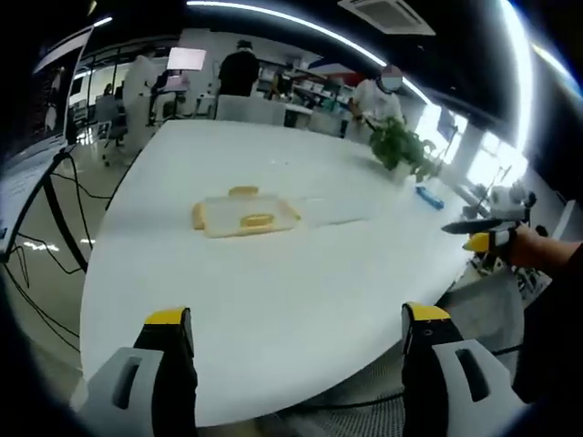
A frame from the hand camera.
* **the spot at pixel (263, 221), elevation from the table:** 0.023 meters
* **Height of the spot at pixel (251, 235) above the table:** 0.000 meters
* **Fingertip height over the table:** 0.120 meters
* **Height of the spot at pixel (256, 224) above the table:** 0.020 meters
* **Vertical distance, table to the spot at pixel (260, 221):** 0.024 meters
